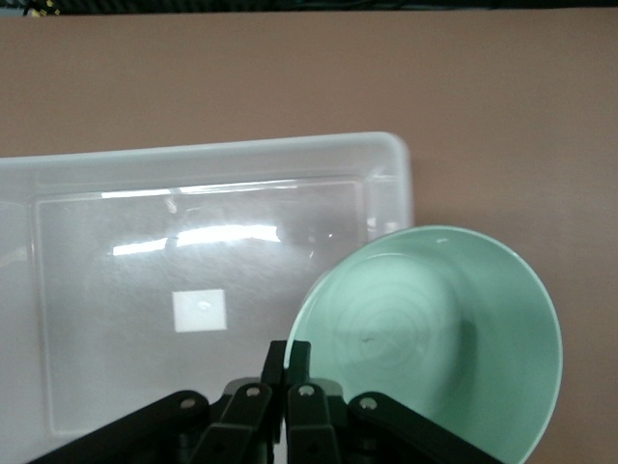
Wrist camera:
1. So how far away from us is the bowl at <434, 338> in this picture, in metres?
0.199 m
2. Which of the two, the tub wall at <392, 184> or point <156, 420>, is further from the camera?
the tub wall at <392, 184>
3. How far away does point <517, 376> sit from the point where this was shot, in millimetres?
171 mm
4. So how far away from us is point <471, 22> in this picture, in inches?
13.2 in
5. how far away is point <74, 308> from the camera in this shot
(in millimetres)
337 mm
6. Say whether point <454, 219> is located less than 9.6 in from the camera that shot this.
no
